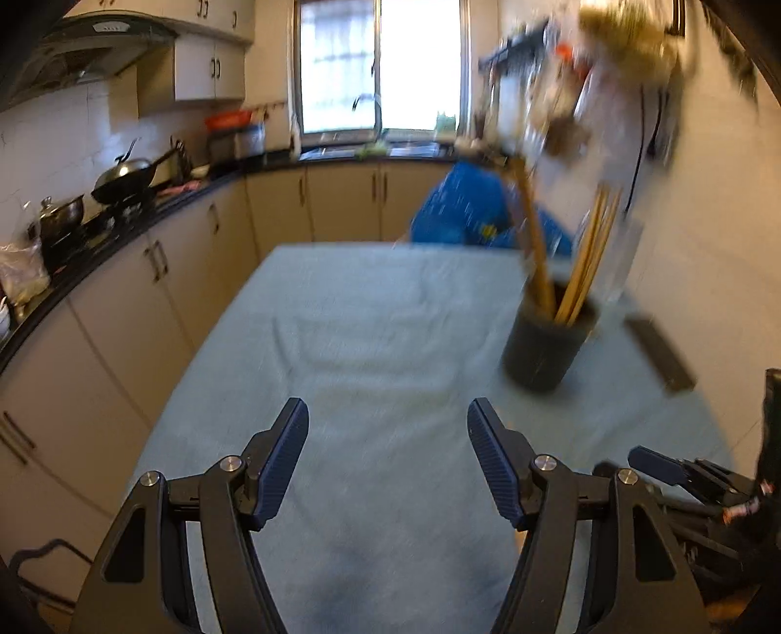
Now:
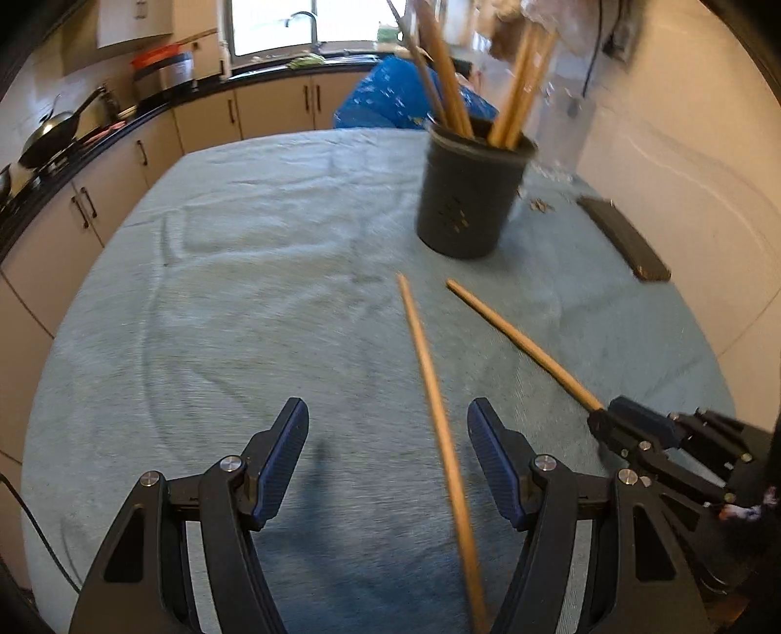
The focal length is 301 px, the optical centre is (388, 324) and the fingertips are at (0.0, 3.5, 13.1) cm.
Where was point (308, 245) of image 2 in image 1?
[417, 377]
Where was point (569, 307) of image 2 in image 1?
[610, 429]
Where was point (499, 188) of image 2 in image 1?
[569, 349]
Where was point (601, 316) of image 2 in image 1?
[634, 432]
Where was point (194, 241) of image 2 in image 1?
[312, 354]
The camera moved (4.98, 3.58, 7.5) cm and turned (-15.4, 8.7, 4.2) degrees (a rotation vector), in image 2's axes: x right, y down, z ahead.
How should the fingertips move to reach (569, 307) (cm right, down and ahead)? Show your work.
Same point in image 1: (610, 429)
Lens distortion: too large to triangulate
Depth ~ 21.1 cm
Right of the camera ~ 14.6 cm
Down from the camera ~ -1.4 cm
Offset = (right, down, depth) - fingertips = (14.6, -1.4, 21.1) - (0.0, 3.5, 13.1) = (14.6, -4.9, 8.0) cm
Between the fingers? no
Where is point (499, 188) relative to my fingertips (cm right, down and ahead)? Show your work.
Same point in image 1: (569, 349)
Lens distortion: too large to triangulate
Depth ~ 18.2 cm
Right of the camera ~ 7.6 cm
Down from the camera ~ -9.4 cm
Offset = (right, down, depth) - fingertips = (7.6, -9.4, 18.2) - (0.0, 3.5, 13.1) = (7.6, -12.9, 5.1) cm
Between the fingers? no
